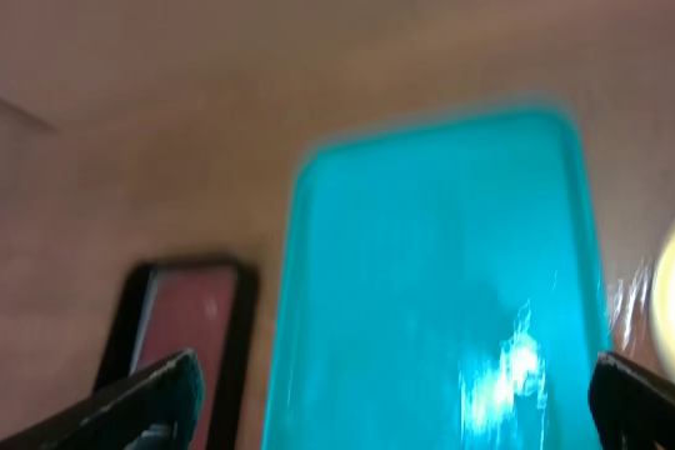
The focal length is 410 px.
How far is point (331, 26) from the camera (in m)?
0.54
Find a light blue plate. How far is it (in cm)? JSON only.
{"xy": [443, 336], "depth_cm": 36.2}
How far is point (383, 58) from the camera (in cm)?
53.1
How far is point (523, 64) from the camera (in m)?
0.44
